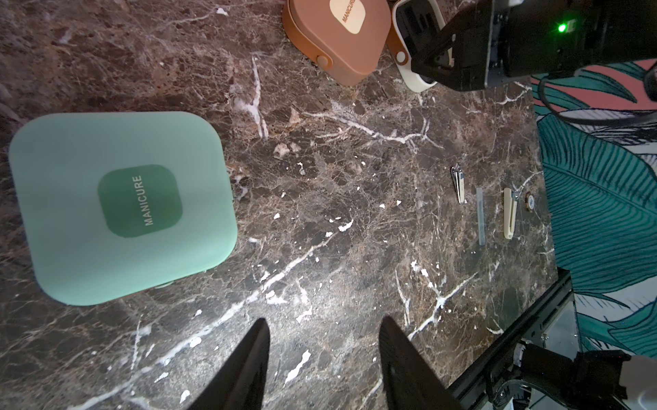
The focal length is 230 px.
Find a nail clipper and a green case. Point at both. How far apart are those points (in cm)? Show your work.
Nail clipper: at (458, 183), depth ≈ 35.7 cm
Green case: at (121, 206), depth ≈ 14.1 cm
Difference in the image plane ≈ 33.5 cm
Depth difference = 35.7 - 14.1 = 21.6 cm
Total distance = √(difference in the image plane² + depth difference²) = √(33.5² + 21.6²) = 39.9 cm
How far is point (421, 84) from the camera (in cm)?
30.8
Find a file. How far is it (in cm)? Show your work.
Position in the image: (480, 216)
Edges: (479, 187), (482, 245)
Size in pixels = √((482 - 479)² + (245 - 187)²) = 58 px
Actual size ≈ 9.2 cm
Depth = focal length × actual size / size in pixels = 230 × 9.2 / 58 = 36.5 cm
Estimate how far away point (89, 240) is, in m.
0.134
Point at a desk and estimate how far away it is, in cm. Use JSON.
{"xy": [355, 248], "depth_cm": 25.8}
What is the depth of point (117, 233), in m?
0.140
